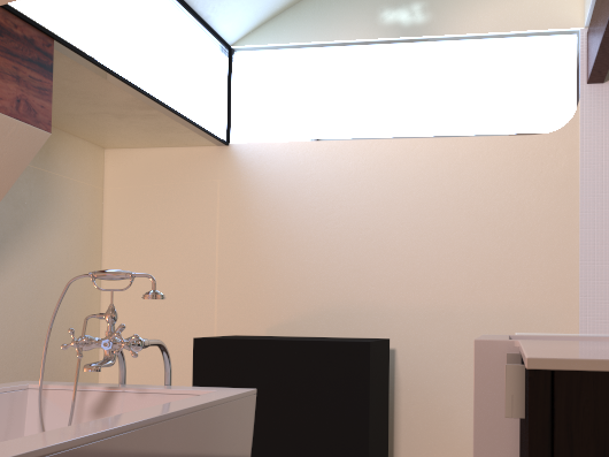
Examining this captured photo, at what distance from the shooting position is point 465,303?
19.1 feet

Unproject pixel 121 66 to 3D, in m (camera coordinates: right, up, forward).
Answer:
(-0.83, 0.73, 4.60)

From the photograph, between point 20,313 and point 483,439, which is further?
point 20,313

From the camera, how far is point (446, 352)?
5812 mm

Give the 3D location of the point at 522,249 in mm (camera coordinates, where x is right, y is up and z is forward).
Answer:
(1215, -119, 5782)

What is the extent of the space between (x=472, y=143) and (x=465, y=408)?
4.93ft

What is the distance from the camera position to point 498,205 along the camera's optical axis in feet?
19.1

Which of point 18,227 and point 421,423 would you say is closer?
point 18,227

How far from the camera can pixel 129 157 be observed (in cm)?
631

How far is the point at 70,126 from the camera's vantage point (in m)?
5.58

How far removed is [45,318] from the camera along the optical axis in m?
5.48

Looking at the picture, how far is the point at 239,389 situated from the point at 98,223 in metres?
3.31

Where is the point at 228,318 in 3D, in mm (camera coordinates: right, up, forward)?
(-459, -538, 6076)

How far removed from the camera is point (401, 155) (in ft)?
19.6

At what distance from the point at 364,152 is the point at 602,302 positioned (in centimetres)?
157

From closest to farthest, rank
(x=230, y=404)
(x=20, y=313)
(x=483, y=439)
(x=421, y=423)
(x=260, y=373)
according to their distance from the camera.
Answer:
(x=483, y=439)
(x=230, y=404)
(x=260, y=373)
(x=20, y=313)
(x=421, y=423)

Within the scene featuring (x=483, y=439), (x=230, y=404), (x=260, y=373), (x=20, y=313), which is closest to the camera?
(x=483, y=439)

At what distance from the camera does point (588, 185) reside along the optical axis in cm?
575

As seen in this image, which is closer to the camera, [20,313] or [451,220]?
[20,313]

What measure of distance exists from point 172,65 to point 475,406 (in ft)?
12.6

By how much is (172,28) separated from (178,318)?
5.83 ft

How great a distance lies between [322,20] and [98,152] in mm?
1579

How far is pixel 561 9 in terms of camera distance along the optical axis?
5.91 meters
